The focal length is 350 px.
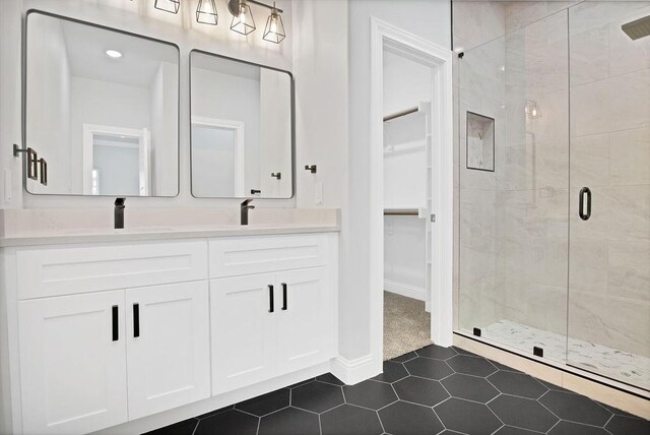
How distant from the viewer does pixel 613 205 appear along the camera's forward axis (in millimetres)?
2385

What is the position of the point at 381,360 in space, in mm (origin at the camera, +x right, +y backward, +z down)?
(345, -2127, 873)

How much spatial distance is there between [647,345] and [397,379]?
1.68 meters

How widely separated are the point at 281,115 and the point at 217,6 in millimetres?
756

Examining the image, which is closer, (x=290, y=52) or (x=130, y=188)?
(x=130, y=188)

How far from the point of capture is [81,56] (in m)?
1.82

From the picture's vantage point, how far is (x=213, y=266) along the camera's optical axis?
5.41 feet

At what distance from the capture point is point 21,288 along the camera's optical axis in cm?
126

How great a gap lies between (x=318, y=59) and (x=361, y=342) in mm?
1754

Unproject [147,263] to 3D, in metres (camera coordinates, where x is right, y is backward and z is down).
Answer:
(-0.76, -1.49, 0.20)

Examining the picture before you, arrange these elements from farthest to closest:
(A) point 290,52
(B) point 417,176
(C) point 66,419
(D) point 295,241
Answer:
(B) point 417,176
(A) point 290,52
(D) point 295,241
(C) point 66,419

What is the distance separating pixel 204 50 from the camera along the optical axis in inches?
84.3

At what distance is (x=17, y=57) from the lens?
1.62 m

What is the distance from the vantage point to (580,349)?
7.59 ft

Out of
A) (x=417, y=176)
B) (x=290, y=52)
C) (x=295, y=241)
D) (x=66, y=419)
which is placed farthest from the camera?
(x=417, y=176)

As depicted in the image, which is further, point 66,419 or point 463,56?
point 463,56

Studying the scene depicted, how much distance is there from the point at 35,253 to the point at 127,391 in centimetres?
66

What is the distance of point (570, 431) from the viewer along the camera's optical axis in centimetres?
154

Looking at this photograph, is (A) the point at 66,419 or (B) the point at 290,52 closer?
(A) the point at 66,419

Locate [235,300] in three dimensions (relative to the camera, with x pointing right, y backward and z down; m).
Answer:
(-0.44, -1.71, 0.41)

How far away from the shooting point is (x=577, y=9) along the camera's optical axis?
2355 mm

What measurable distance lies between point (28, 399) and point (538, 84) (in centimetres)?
355

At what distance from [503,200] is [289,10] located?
86.2 inches
